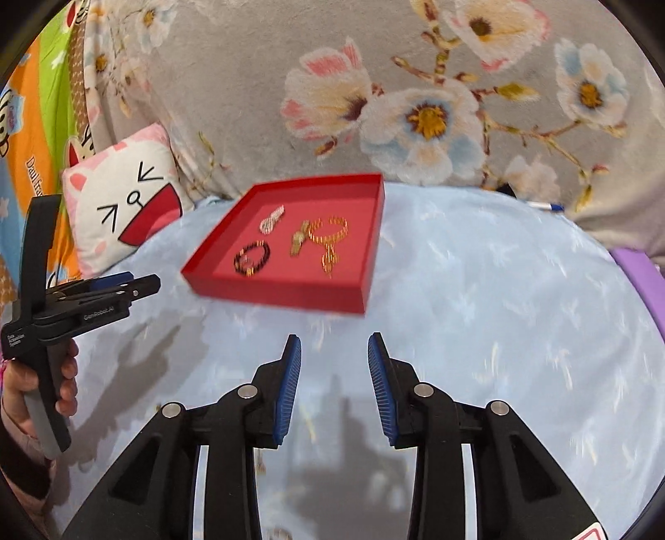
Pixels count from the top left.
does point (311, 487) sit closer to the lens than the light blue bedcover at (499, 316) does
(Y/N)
Y
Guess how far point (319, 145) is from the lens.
about 443 mm
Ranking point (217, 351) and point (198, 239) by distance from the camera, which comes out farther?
point (198, 239)
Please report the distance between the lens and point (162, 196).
about 498 mm
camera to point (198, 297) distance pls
about 325 mm
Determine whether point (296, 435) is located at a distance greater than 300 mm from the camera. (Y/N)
N
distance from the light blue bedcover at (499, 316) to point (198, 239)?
about 509 mm
